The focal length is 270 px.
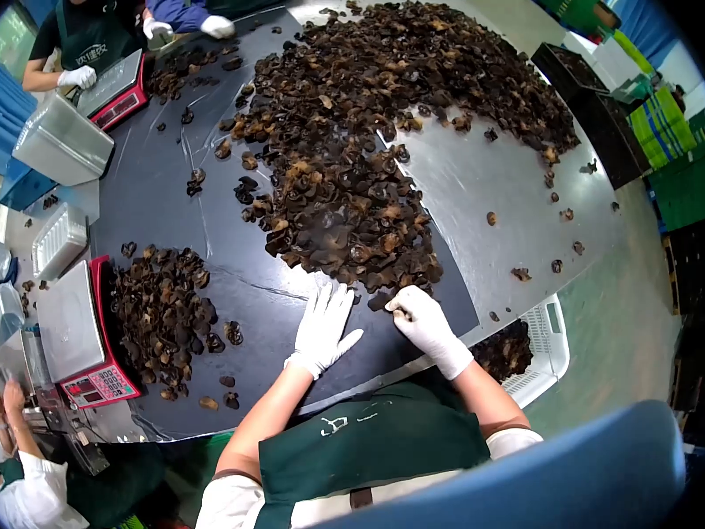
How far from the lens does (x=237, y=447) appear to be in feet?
0.966

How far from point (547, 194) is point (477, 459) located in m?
0.647

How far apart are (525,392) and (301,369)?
0.796 m

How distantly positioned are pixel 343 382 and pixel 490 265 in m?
0.366

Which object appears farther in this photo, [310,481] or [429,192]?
[429,192]

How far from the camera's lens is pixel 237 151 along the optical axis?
1.666 ft

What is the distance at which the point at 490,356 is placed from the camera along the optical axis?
86.4cm

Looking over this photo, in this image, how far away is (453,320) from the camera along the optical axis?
0.476 meters

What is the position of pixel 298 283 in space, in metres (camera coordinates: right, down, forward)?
(-0.096, 0.035, 0.474)

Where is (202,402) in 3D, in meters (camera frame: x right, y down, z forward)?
(-0.282, 0.265, 0.409)

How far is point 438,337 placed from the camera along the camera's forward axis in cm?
38.0

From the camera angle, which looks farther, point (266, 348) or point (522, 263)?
point (522, 263)

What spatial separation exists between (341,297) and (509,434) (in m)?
0.342

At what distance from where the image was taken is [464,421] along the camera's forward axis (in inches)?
9.60

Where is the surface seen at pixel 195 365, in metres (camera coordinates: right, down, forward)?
(-0.301, 0.196, 0.435)

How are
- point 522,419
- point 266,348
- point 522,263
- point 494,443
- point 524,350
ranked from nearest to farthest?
point 494,443
point 522,419
point 266,348
point 522,263
point 524,350

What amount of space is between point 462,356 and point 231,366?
39.9 centimetres

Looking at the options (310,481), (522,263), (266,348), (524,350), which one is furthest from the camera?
(524,350)

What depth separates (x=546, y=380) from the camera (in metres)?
0.705

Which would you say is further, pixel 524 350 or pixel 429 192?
pixel 524 350

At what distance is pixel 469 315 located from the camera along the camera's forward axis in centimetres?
48.2

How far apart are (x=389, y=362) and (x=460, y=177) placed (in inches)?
15.96

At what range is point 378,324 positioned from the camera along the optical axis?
46.7cm
